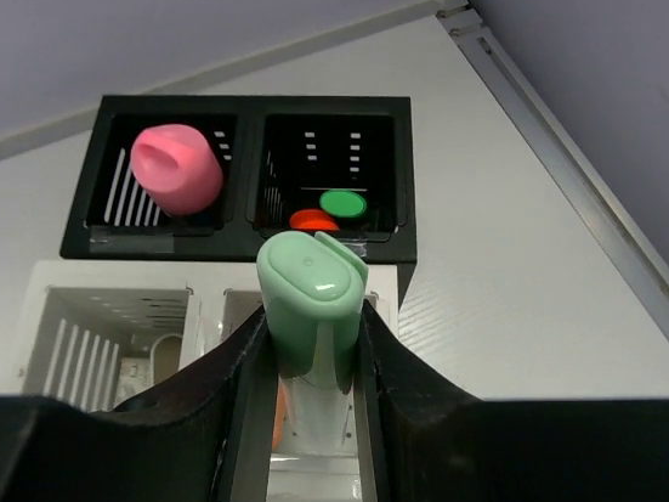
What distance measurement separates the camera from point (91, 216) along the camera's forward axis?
0.845ft

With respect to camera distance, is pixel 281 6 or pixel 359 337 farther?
pixel 281 6

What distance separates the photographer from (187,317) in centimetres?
22.9

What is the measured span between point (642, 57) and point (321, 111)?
10.48 inches

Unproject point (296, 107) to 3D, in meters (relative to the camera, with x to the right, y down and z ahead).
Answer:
(-0.022, -0.084, 0.282)

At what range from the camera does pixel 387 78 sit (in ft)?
1.514

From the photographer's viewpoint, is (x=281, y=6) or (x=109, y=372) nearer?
(x=109, y=372)

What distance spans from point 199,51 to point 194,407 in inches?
18.49

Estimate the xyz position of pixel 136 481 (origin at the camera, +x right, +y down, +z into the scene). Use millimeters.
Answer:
(-20, 23, 48)

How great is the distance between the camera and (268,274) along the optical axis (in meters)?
0.107

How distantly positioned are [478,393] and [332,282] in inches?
10.75

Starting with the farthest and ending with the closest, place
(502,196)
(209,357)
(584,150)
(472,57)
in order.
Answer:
(472,57), (584,150), (502,196), (209,357)

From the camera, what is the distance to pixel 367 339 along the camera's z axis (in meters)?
0.108

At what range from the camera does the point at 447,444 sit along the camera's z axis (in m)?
0.038

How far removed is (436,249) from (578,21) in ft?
0.771

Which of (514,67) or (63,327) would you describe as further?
(514,67)

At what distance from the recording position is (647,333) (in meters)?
0.355

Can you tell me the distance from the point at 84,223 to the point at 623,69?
0.410m

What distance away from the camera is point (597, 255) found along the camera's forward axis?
0.382m

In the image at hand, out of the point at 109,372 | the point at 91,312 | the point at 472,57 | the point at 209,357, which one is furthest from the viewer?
the point at 472,57

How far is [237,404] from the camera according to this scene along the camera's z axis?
0.082 meters

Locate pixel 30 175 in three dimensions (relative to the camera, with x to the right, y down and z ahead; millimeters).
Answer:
(-270, -67, 421)

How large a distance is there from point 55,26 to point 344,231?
1.079 ft
